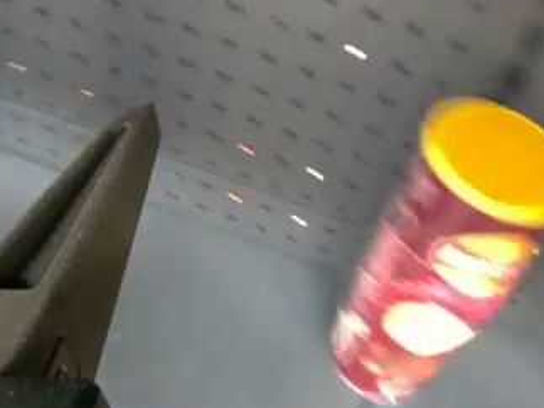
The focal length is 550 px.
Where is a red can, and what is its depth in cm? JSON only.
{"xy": [492, 189], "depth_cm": 25.2}
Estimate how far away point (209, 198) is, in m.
0.431
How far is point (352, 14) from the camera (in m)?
0.314
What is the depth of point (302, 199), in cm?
41.1
